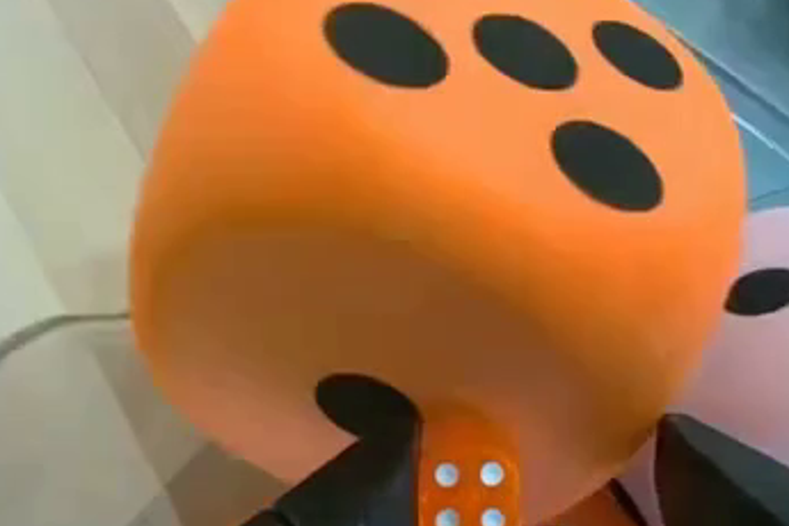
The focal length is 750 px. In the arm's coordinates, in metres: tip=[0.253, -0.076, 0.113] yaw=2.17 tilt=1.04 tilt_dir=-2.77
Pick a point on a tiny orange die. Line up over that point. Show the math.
Tiny orange die: at (472, 492)
Where the gripper would land: (551, 442)
Offset right in the image ≈ -0.011 m
Offset up in the image ≈ -0.008 m
Image right, in the arm's axes = (cos(yaw), sin(yaw)) = (cos(2.17), sin(2.17)) = (-0.564, 0.826)
Image up, in the arm's axes = (-sin(yaw), cos(yaw)) = (-0.826, -0.564)
Move = offset right × image right + offset up × image up = -0.011 × (-0.564, 0.826) + (-0.008) × (-0.826, -0.564) = (0.013, -0.005) m
Goal = tip + move = (0.253, -0.076) + (0.013, -0.005) = (0.266, -0.081) m
Length of the move = √(0.013² + (-0.005)²) = 0.014 m
Lined up before moving (within 0.02 m)? 0.014 < 0.02, so yes
